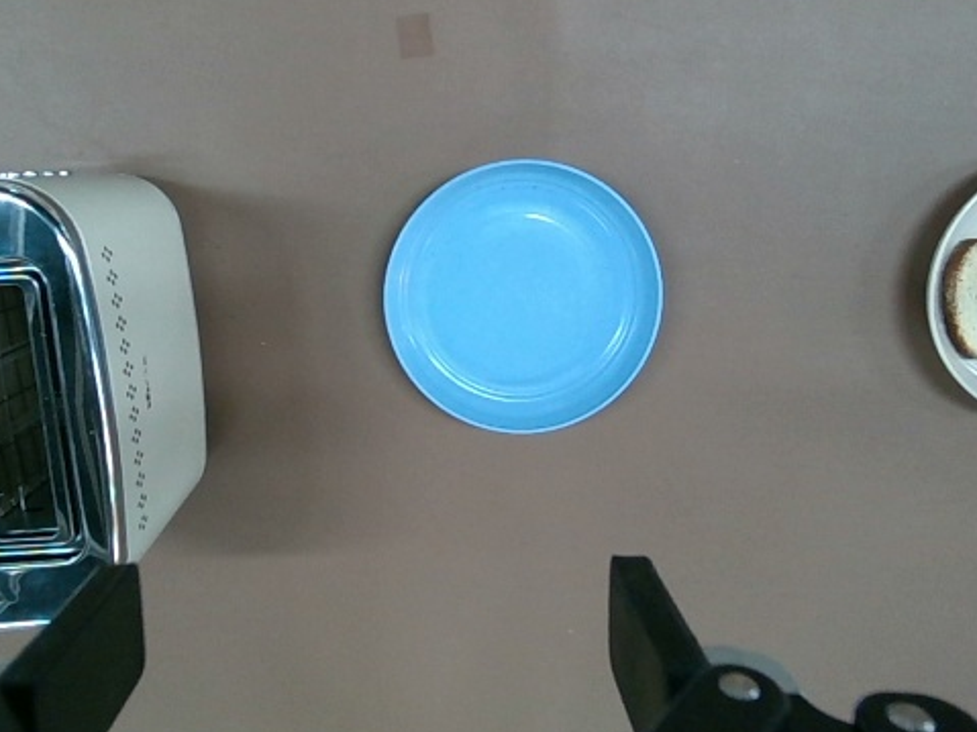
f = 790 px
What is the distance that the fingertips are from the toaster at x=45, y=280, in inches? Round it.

12 in.

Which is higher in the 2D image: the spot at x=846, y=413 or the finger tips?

The spot at x=846, y=413.

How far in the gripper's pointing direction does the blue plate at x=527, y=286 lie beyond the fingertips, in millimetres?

420 mm.

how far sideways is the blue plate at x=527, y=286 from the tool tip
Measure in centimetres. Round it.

8 cm right.

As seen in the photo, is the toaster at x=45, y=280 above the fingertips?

Yes.

